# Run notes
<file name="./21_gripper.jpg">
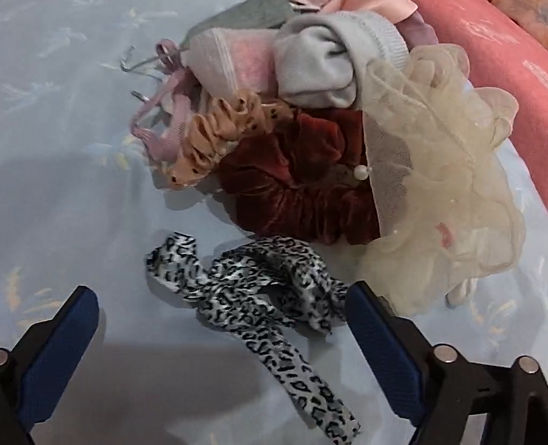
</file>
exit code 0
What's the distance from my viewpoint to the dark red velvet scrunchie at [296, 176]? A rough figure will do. about 14 cm
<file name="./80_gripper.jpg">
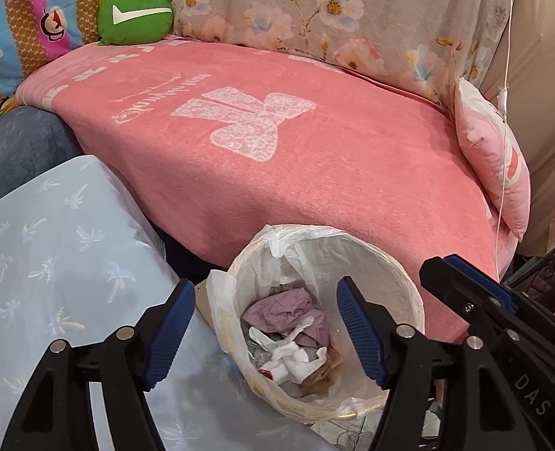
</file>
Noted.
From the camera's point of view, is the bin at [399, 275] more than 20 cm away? yep
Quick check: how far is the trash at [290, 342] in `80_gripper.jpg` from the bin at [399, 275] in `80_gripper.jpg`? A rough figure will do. about 20 cm
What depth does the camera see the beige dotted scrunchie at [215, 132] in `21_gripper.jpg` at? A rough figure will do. about 13 cm
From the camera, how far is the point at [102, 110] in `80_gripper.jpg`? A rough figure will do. about 40 cm
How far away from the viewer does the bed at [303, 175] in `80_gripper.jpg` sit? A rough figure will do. about 37 cm
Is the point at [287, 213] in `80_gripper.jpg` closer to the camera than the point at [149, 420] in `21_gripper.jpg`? nope
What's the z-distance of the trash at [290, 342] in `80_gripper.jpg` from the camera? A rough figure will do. about 38 cm
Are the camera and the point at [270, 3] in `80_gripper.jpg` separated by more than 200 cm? nope
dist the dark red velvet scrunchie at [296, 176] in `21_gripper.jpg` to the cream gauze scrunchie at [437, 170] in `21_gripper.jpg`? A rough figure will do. about 6 cm
